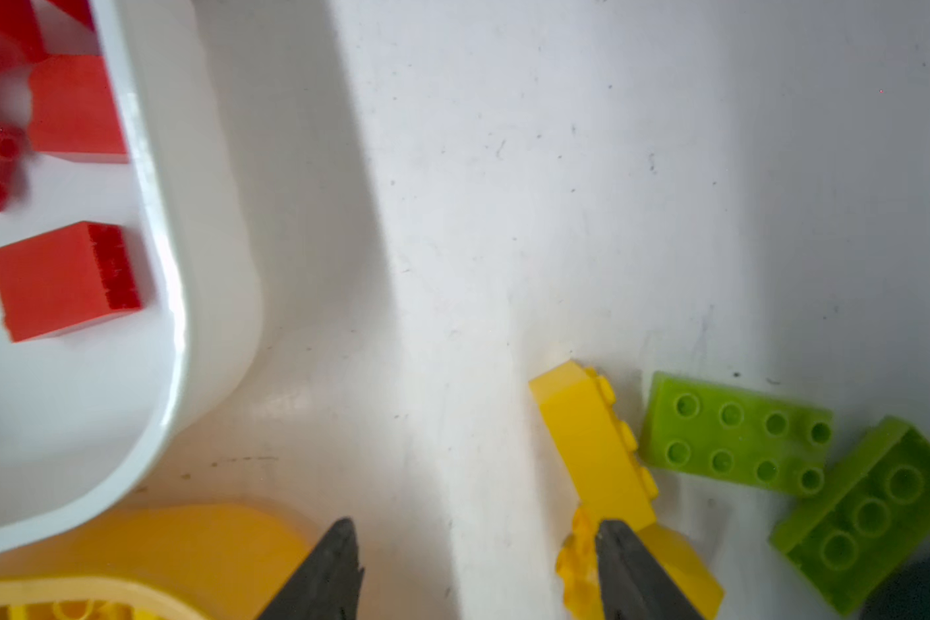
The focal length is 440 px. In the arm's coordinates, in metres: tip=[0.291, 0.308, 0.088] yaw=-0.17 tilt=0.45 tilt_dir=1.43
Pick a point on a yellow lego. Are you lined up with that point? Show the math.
Yellow lego: at (572, 393)
Spot straight below the gripper: (471, 425)
Offset right in the image ≈ 0.033 m
Offset up in the image ≈ 0.019 m
Image right, in the arm's axes = (cos(yaw), sin(yaw)) = (cos(-0.17), sin(-0.17)) = (0.986, -0.169)
Image up, in the arm's axes = (-sin(yaw), cos(yaw)) = (0.169, 0.986)
Move = offset right · image right + offset up · image up = 0.033 · (0.986, -0.169) + 0.019 · (0.169, 0.986) = (0.036, 0.013) m
Target = tip + move = (0.291, 0.308) + (0.036, 0.013) = (0.327, 0.321) m
Length of the move = √(0.036² + 0.013²) = 0.038 m
Lined up (within 0.02 m)? 0.038 ≥ 0.02, so no
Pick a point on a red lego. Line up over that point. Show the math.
Red lego: at (62, 278)
Spot straight below the gripper: (471, 425)
Offset right in the image ≈ -0.143 m
Offset up in the image ≈ 0.055 m
Image right, in the arm's axes = (cos(yaw), sin(yaw)) = (cos(-0.17), sin(-0.17)) = (0.986, -0.169)
Image up, in the arm's axes = (-sin(yaw), cos(yaw)) = (0.169, 0.986)
Move = offset right · image right + offset up · image up = -0.143 · (0.986, -0.169) + 0.055 · (0.169, 0.986) = (-0.132, 0.078) m
Target = tip + move = (0.291, 0.308) + (-0.132, 0.078) = (0.159, 0.386) m
Length of the move = √((-0.132)² + 0.078²) = 0.153 m
Lined up before moving (within 0.02 m)? 0.153 ≥ 0.02, so no
